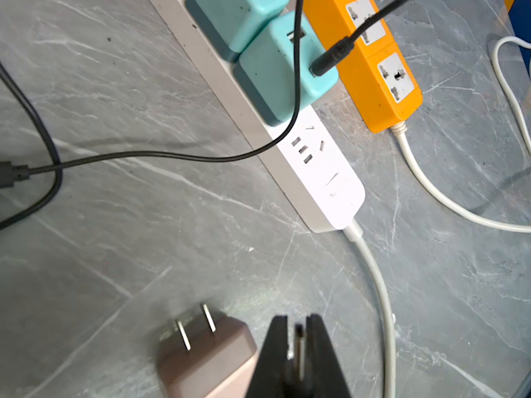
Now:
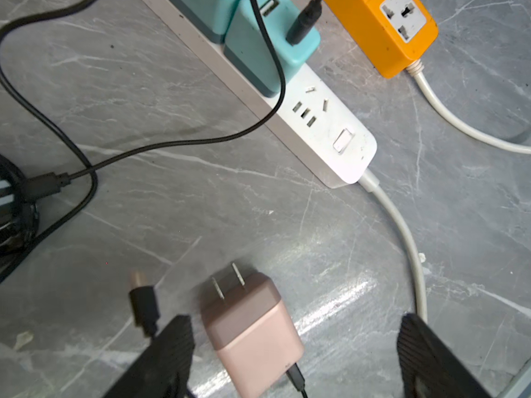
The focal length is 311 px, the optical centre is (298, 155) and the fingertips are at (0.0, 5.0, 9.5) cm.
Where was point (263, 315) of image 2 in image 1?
[236, 369]
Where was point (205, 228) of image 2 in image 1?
[177, 258]
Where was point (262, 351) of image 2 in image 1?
out of view
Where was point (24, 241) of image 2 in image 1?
out of view
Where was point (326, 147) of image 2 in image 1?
[319, 187]
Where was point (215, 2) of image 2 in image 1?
[243, 18]
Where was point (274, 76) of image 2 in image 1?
[288, 104]
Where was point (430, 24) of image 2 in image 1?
[417, 91]
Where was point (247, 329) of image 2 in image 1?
[217, 387]
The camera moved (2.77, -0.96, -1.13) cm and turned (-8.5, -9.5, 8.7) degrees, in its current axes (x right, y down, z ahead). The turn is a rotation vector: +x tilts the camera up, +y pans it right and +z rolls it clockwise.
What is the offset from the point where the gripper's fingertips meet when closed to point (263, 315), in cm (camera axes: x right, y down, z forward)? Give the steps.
In image 1: (236, 369)
Lens distortion: small
Without the rotation = (236, 369) rotated by (8.5, 9.5, -8.7) degrees = (318, 308)
Shift in x = 318 - 263 = 55 px
Pixels from centre = 318 - 298 = 20 px
Depth = (focal length * move right - pixels from centre * move ahead) / shift = (311 * 2.77 - 20 * (-1.13)) / 55 = (861.47 - (-22.6)) / 55 = 884.07 / 55 = 16.1 cm
Right of the camera ≈ -1.8 cm
Down from the camera ≈ 7.8 cm
Offset = (right, down, depth) - fingertips = (-1.8, 7.8, 16.1) - (0.0, 5.0, 9.5) = (-1.8, 2.8, 6.6) cm
Is that point where the fingertips would close? no
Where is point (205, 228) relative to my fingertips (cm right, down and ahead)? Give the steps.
In image 1: (177, 258)
Lens distortion: small
Without the rotation = (177, 258) rotated by (8.5, 9.5, -8.7) degrees = (249, 217)
Shift in x = 249 - 205 = 44 px
Pixels from centre = 249 - 298 = -49 px
Depth = (focal length * move right - pixels from centre * move ahead) / shift = (311 * 2.77 - (-49) * (-1.13)) / 44 = (861.47 - 55.37) / 44 = 806.1 / 44 = 18.3 cm
Right of the camera ≈ -5.4 cm
Down from the camera ≈ 4.0 cm
Offset = (right, down, depth) - fingertips = (-5.4, 4.0, 18.3) - (0.0, 5.0, 9.5) = (-5.4, -1.0, 8.8) cm
Is that point where the fingertips would close? no
